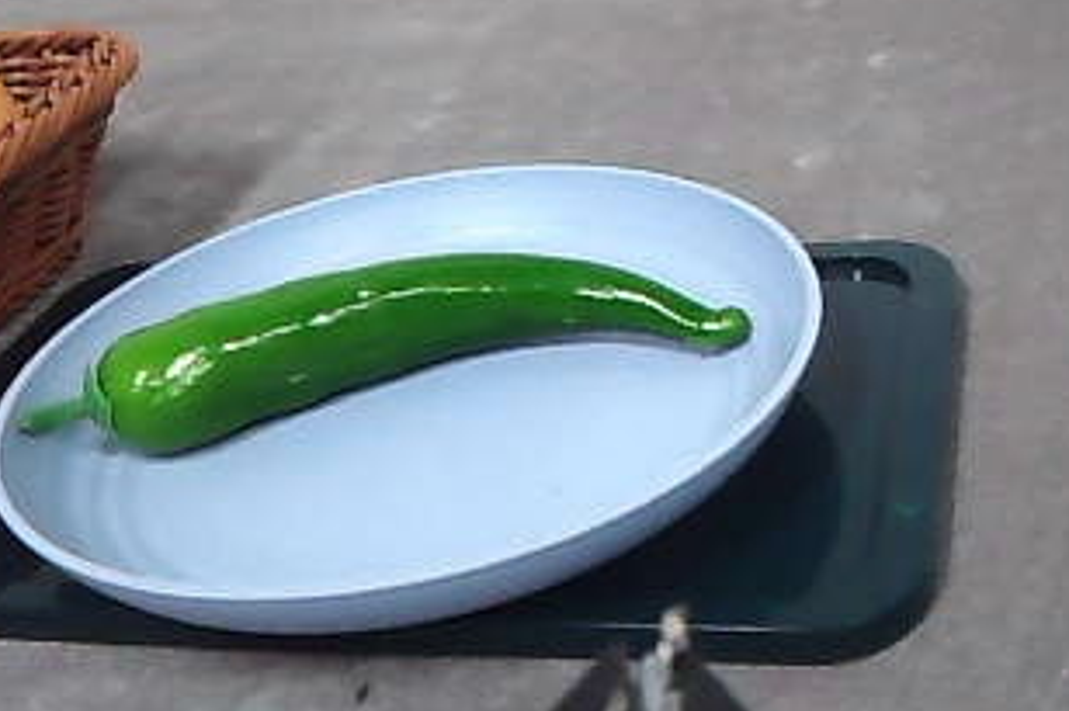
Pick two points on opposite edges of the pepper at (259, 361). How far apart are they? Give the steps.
Actual size: about 15.9 cm
Edge pixels: (29, 406), (667, 284)
Apparent size = sqrt((667 - 29)^2 + (406 - 284)^2) = 650 px
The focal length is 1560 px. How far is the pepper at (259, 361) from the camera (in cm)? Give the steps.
Depth = focal length * actual size / apparent size = 1560 * 15.9 / 650 = 38.2 cm
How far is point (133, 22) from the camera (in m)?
0.724
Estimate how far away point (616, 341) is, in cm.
40.8
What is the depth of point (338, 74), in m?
0.629
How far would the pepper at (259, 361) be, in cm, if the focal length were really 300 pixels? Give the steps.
Depth = focal length * actual size / apparent size = 300 * 15.9 / 650 = 7.3 cm
